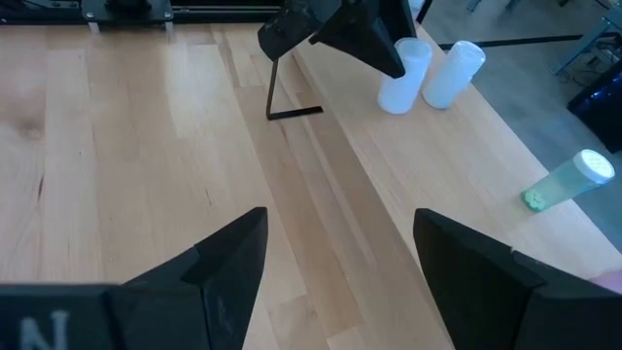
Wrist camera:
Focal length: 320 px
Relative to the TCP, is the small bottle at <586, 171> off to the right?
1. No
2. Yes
2. Yes
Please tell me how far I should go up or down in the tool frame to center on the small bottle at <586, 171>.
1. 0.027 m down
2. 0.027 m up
1. 0.027 m down
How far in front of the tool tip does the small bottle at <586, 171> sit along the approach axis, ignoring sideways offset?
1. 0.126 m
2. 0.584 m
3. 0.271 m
1. 0.126 m
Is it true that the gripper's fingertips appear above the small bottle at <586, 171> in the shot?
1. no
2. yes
1. no
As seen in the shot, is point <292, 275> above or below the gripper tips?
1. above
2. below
2. below
